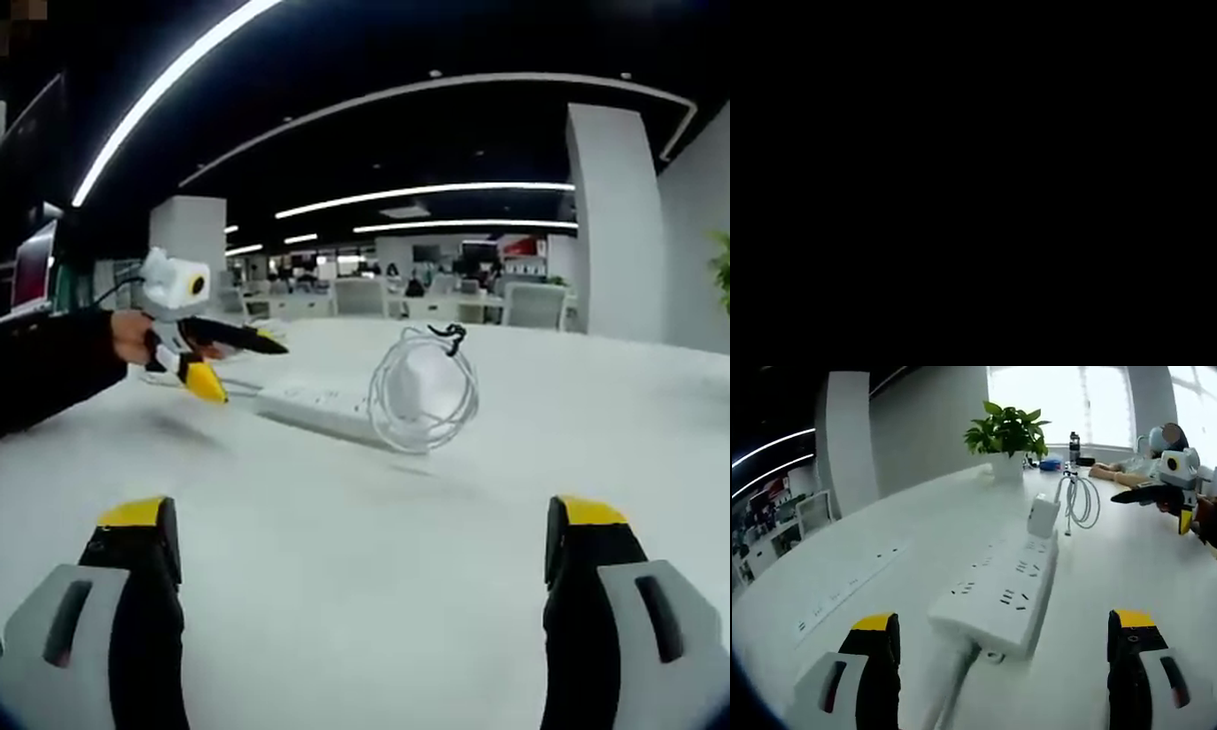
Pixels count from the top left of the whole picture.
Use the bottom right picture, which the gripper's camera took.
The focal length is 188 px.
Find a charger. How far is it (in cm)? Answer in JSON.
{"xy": [1042, 517], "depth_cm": 24.3}
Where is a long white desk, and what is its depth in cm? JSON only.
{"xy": [1133, 572], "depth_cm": 19.7}
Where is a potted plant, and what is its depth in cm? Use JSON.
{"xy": [1007, 439], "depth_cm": 67.1}
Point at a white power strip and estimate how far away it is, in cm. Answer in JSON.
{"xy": [996, 598], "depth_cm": 15.3}
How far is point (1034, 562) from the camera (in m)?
0.203
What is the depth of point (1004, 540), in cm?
25.0
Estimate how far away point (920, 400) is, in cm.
216.6
